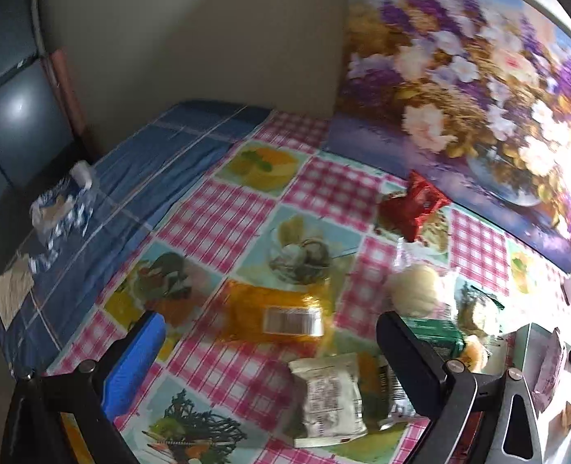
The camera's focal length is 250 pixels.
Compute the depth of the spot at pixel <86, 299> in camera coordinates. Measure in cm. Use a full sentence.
The estimated depth of the spot at pixel <86, 299> from the camera is 24.3 cm.
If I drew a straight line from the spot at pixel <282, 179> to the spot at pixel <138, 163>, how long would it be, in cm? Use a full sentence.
Going straight from the spot at pixel <282, 179> to the spot at pixel <138, 163> covers 28.6 cm.
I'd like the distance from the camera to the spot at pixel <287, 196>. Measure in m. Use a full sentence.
The spot at pixel <287, 196> is at a depth of 0.347 m.
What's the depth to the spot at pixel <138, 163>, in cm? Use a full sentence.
The camera is separated from the spot at pixel <138, 163> by 41.4 cm.
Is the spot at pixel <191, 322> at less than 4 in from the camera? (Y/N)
N
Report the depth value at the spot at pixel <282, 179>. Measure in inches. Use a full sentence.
The spot at pixel <282, 179> sits 14.6 in from the camera.
